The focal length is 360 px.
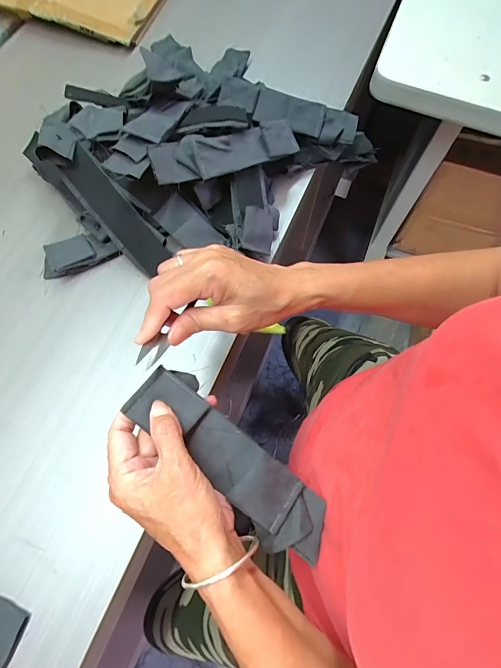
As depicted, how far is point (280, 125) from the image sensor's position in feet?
1.513

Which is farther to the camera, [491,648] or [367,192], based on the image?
[367,192]

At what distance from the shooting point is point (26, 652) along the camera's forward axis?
1.082 ft

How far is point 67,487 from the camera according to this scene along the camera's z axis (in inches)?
15.32

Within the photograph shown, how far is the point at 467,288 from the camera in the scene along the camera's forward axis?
312 mm

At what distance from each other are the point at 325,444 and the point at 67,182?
1.413 feet

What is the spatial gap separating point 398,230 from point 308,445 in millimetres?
972

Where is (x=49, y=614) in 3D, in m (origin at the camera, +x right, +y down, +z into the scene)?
(-0.192, 0.268, 0.341)

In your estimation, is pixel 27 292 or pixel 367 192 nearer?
pixel 27 292

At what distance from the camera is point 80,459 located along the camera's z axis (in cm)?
40.1

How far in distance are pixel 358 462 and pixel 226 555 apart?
0.392 feet

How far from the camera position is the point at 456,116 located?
62.4 cm

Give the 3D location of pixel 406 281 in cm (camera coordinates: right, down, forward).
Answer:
(13.9, -4.7, 31.6)

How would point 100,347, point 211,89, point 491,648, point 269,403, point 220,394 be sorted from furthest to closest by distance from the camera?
point 269,403 > point 220,394 > point 211,89 > point 100,347 > point 491,648

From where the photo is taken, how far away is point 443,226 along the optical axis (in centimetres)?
109.0

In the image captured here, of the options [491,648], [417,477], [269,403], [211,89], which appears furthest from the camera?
[269,403]

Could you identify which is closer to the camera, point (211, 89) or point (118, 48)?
point (211, 89)

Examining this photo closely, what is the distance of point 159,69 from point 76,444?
451 millimetres

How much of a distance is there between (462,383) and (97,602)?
0.383 metres

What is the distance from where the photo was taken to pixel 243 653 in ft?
0.712

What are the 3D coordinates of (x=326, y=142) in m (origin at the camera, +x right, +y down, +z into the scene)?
(0.109, -0.275, 0.510)

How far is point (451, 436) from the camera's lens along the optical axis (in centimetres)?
20.5

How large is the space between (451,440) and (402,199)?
38.41 inches
